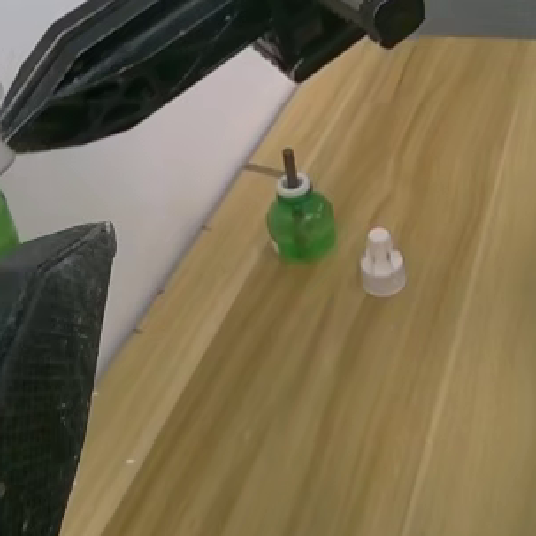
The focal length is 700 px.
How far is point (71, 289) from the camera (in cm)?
8.4
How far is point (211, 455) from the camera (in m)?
0.367
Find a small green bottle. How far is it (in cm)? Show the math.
Position in the image: (299, 222)
Edges: (271, 206), (331, 206)
Span in pixels = 331 − 271 = 60 px
Physical span ≈ 4.0 cm
Depth = focal length × physical span / span in pixels = 700 × 4.0 / 60 = 46.7 cm
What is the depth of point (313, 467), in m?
0.349
